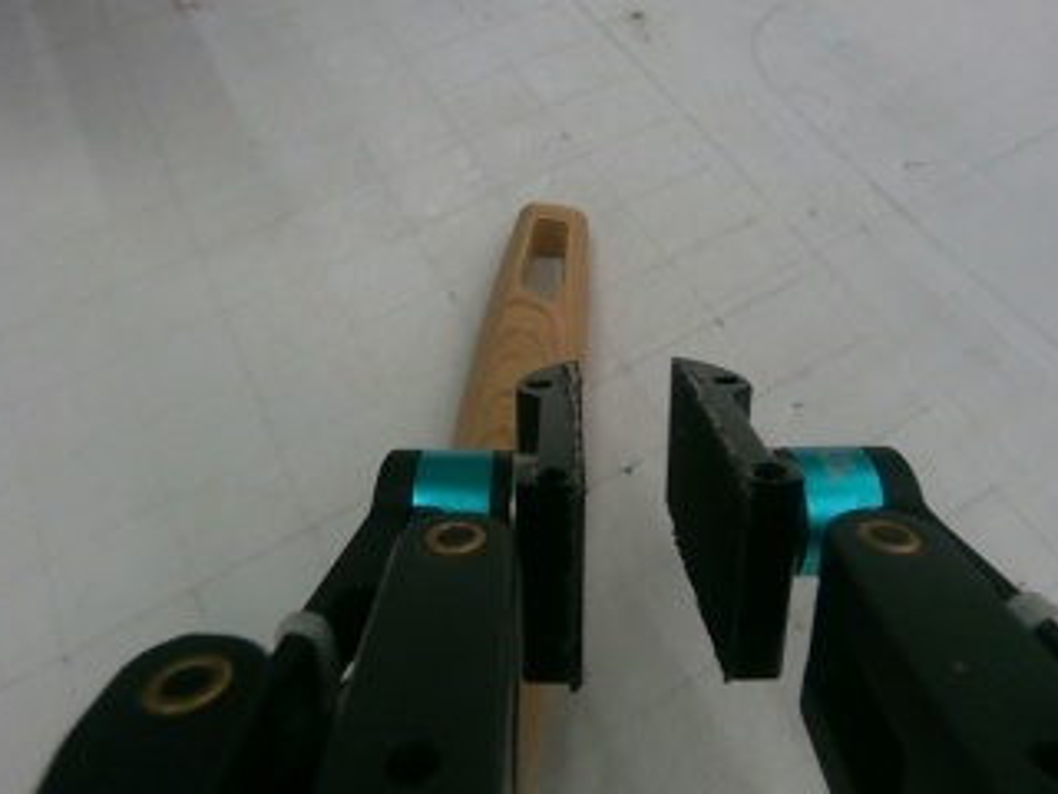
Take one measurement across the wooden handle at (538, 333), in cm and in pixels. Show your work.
Real size ~ 2.1 cm
Opposite edges: (483, 318), (582, 346)
Apparent size = sqrt((582 - 483)**2 + (346 - 318)**2) = 103 px
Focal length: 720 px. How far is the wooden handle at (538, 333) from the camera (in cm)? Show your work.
Depth = focal length * real size / apparent size = 720 * 2.1 / 103 = 14.7 cm
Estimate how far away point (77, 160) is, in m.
0.190
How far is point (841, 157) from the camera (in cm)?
17.9
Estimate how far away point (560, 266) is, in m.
0.158
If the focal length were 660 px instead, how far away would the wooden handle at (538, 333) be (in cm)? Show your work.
Depth = focal length * real size / apparent size = 660 * 2.1 / 103 = 13.5 cm
